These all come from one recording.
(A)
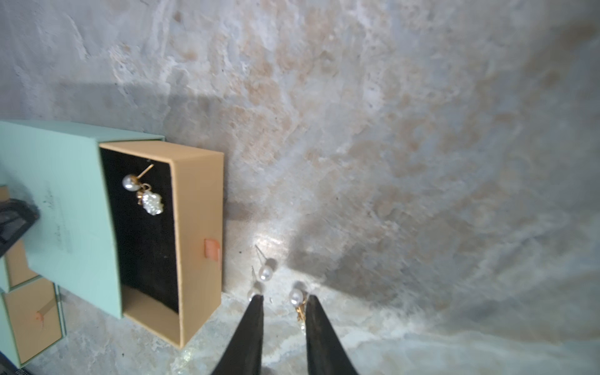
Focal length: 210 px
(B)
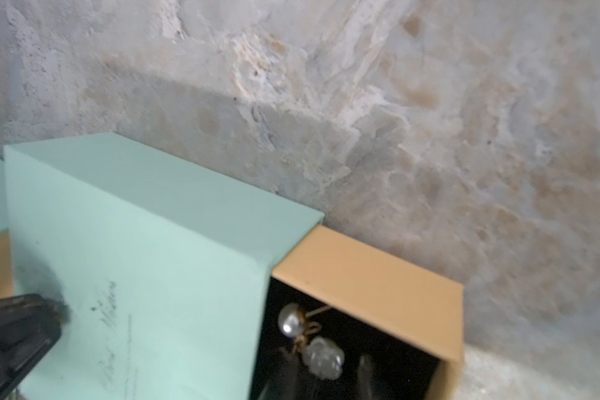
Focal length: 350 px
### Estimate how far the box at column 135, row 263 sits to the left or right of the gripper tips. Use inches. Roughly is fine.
2 in left

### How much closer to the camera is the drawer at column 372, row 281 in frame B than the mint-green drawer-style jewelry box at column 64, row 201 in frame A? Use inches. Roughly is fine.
1 in

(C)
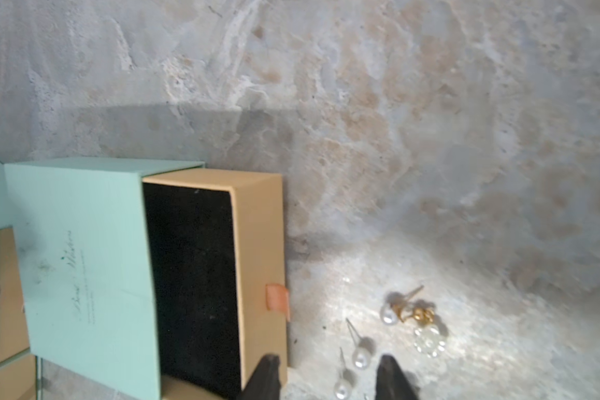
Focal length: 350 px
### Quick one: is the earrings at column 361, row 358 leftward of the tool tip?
No

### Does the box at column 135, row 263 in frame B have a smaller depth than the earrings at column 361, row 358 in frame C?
Yes

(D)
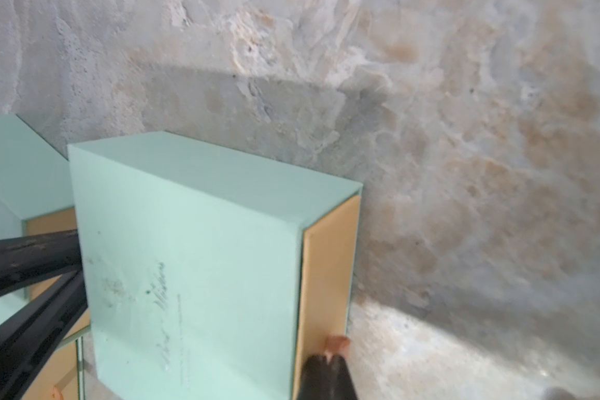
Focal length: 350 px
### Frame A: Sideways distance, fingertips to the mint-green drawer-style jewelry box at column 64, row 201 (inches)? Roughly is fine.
5 in left

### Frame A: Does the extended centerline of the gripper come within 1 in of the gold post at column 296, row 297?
Yes

